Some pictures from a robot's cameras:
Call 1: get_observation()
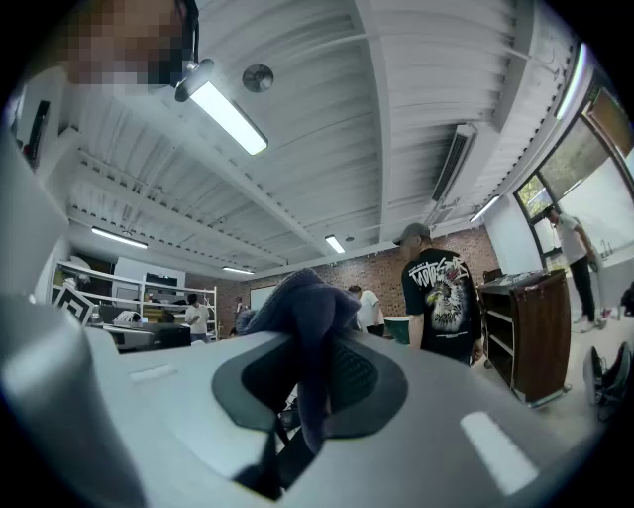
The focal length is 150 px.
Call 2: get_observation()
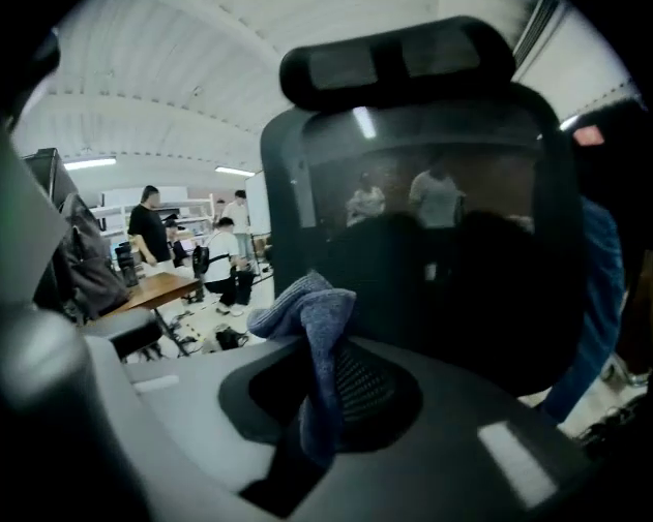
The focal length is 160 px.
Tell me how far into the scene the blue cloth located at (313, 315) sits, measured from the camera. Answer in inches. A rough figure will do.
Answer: 4
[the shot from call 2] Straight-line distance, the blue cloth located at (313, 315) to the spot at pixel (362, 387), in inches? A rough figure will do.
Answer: 2
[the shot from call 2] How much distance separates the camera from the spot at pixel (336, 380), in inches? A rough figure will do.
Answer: 4
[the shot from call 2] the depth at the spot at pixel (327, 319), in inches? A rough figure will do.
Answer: 4
